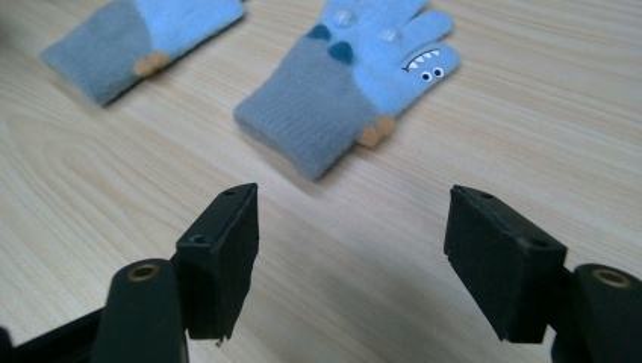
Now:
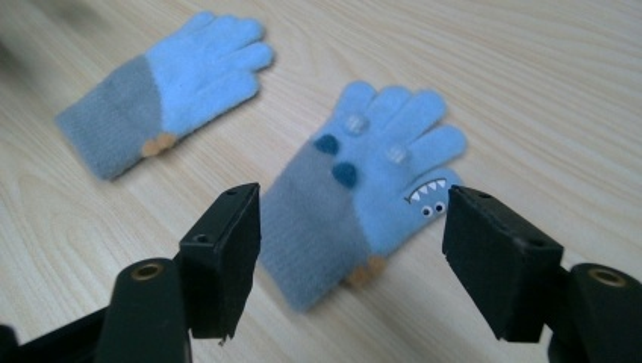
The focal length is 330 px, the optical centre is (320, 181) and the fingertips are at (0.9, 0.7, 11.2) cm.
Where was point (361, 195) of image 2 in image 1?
[359, 70]
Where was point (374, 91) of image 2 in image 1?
out of view
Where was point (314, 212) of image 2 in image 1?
[315, 87]
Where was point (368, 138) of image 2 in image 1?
[358, 27]
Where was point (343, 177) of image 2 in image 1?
[340, 53]
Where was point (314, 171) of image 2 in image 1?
[310, 56]
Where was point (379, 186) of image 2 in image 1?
[376, 61]
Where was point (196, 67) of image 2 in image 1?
[178, 1]
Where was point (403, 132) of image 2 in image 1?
[391, 19]
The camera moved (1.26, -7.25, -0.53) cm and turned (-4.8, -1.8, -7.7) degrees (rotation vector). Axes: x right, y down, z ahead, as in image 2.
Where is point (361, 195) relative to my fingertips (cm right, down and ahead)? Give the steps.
In image 1: (359, 70)
Lens distortion: small
Corrected for the turn = (359, 70) rotated by (4.8, 1.8, 7.7) degrees = (388, 45)
Shift in y = 45 - 195 = -150 px
Pixels from centre = 45 - 181 = -136 px
Depth = (focal length · move down - pixels from centre · move ahead) / shift = (330 · (-7.25) - (-136) · (-0.53)) / (-150) = (-2392.5 - 72.08) / (-150) = -2464.58 / (-150) = 16.4 cm
Right of the camera = (x - centre x) · depth / focal length = (361 - 320) · 16.4 / 330 = 2.0 cm
Down from the camera = (y - centre y) · depth / focal length = (195 - 181) · 16.4 / 330 = 0.7 cm
From the fingertips = (right, down, depth) - fingertips = (2.0, 0.7, 16.4) - (0.9, 0.7, 11.2) = (1.1, 0.0, 5.2) cm
Is that point where the fingertips would close? no
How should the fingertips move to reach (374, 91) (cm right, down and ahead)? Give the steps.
In image 1: out of view, so can't triangulate
Depth by eye ≈ 20.0 cm
Right of the camera = (x - centre x) · depth / focal length = (374 - 320) · 20.0 / 330 = 3.3 cm
Down from the camera = (y - centre y) · depth / focal length = (91 - 181) · 20.0 / 330 = -5.5 cm
From the fingertips = (right, down, depth) - fingertips = (3.3, -5.5, 20.0) - (0.9, 0.7, 11.2) = (2.4, -6.2, 8.8) cm
Is that point where the fingertips would close? no
